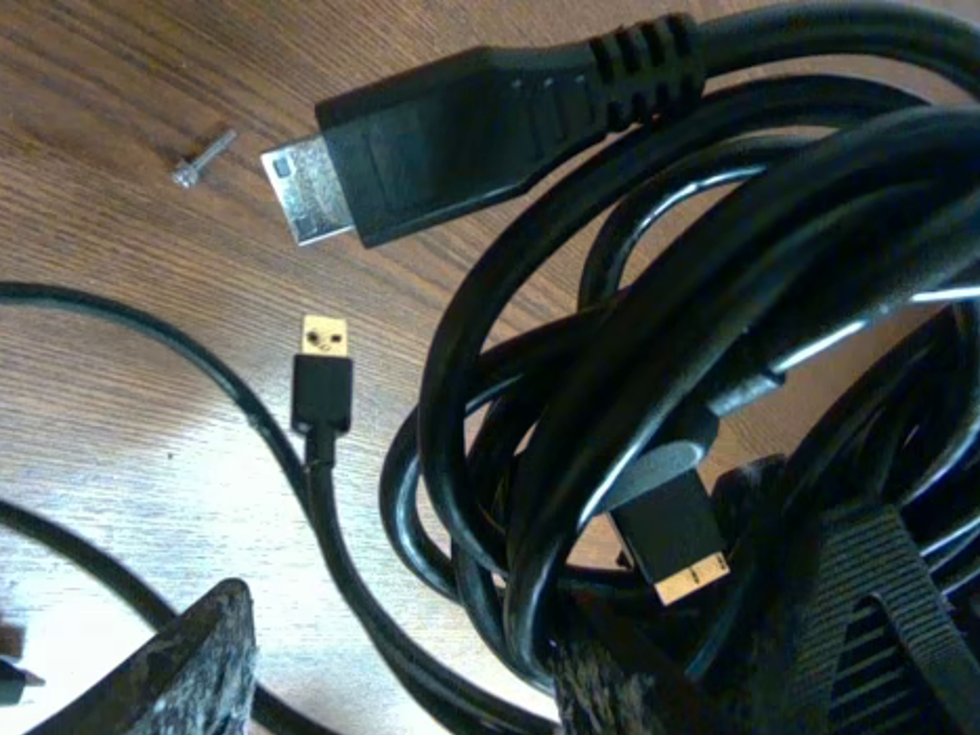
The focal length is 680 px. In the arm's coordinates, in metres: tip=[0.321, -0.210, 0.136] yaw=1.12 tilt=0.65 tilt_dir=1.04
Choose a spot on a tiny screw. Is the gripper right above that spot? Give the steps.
Tiny screw: at (189, 169)
Spot straight below the gripper: (103, 291)
Gap right in the picture ≈ 0.029 m
Gap up in the picture ≈ 0.033 m
Picture right, in the arm's axes = (cos(yaw), sin(yaw)) = (cos(1.12), sin(1.12)) = (0.436, 0.900)
Picture up, in the arm's axes = (-sin(yaw), cos(yaw)) = (-0.900, 0.436)
Move = gap right × picture right + gap up × picture up = 0.029 × (0.436, 0.900) + 0.033 × (-0.900, 0.436) = (-0.017, 0.040) m
Target = tip + move = (0.321, -0.210) + (-0.017, 0.040) = (0.304, -0.170) m
Distance to move = √((-0.017)² + 0.040²) = 0.043 m
Lined up (within 0.02 m)? 0.043 ≥ 0.02, so no
